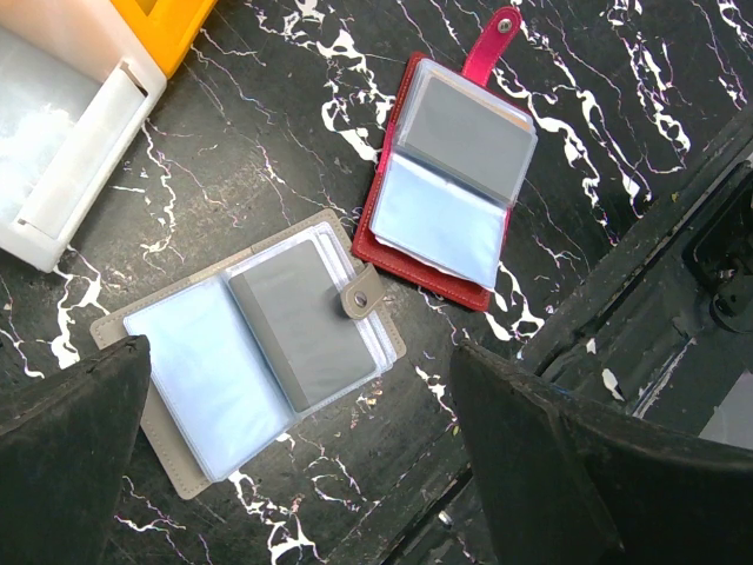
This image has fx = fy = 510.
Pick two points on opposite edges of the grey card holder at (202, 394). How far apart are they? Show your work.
Real size ≈ 10.0 cm
Opposite edges: (213, 265), (296, 420)
Size in pixels = √((296 − 213)² + (420 − 265)²) = 176 px
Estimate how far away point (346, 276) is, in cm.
30.0
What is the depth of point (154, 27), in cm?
26.3
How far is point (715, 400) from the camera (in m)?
0.402
